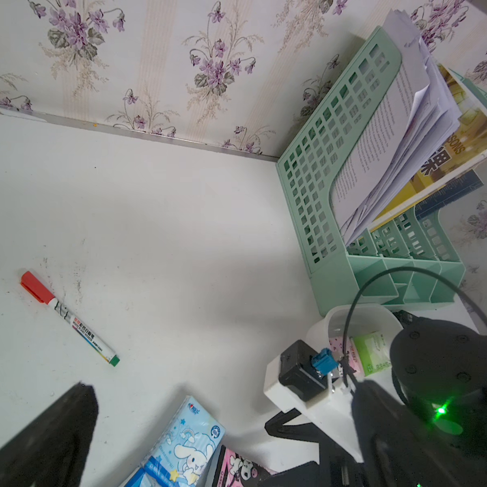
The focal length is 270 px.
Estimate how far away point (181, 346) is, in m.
0.35
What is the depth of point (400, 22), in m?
0.37
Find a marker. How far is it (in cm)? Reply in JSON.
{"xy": [29, 281], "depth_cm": 30.9}
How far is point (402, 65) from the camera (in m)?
0.36
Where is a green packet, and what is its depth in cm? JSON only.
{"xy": [373, 366], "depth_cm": 40.5}
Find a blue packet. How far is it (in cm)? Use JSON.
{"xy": [178, 459], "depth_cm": 27.3}
